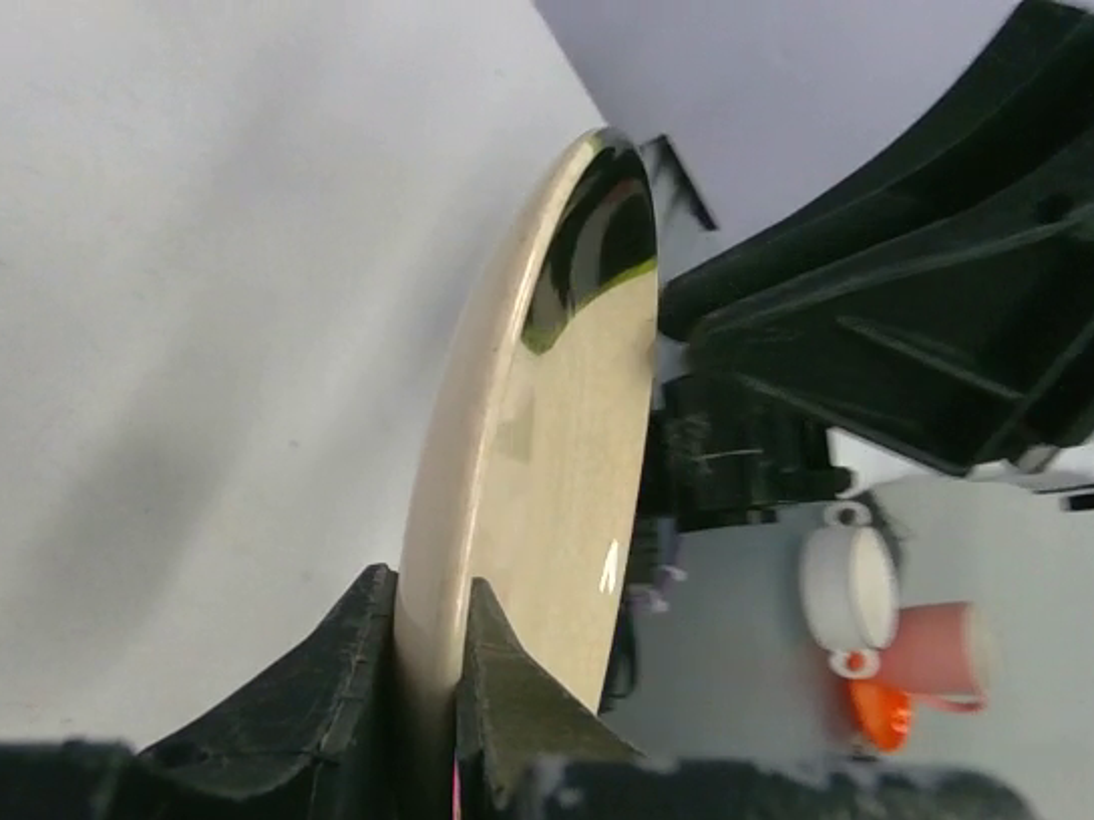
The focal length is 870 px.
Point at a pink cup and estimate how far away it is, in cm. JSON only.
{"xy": [936, 662], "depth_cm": 73.7}
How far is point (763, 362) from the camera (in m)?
0.198
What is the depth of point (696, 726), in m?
0.593
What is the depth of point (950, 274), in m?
0.188
